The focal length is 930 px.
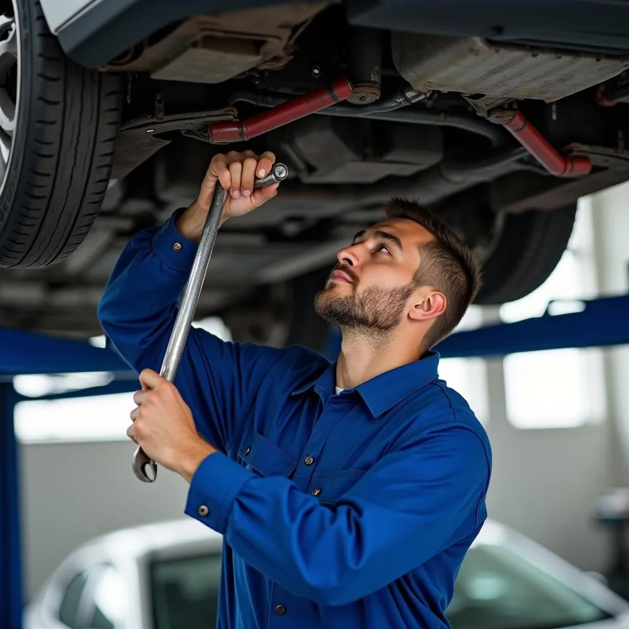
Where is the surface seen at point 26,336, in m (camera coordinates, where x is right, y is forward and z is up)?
(-0.79, 2.52, -0.06)

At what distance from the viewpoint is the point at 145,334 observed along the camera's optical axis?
1.76 meters

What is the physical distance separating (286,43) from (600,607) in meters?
2.39

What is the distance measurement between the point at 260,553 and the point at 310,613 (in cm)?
26

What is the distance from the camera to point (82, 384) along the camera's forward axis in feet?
16.9

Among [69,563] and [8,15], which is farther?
[69,563]

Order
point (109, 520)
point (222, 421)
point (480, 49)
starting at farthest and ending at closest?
point (109, 520), point (222, 421), point (480, 49)

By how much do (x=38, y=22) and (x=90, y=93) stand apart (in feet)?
0.40

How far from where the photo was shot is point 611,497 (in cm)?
908

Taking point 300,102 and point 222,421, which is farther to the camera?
point 222,421

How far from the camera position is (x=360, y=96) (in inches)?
60.3

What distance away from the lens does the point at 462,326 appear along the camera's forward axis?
9.47 meters

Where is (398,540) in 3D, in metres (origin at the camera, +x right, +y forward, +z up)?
(0.11, 1.27, -0.31)

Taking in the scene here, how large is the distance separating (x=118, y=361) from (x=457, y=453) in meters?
1.66

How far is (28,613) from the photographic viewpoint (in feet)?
13.5

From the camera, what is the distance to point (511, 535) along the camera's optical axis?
11.0ft

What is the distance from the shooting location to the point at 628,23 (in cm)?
129

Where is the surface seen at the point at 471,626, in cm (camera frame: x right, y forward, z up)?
(48, 283, -95)

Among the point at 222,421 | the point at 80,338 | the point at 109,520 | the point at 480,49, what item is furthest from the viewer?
the point at 109,520

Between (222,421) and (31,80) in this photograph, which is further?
(222,421)

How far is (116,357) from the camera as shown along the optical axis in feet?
9.25

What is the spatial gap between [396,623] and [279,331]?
2.27 metres

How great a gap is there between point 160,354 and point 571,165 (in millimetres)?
966
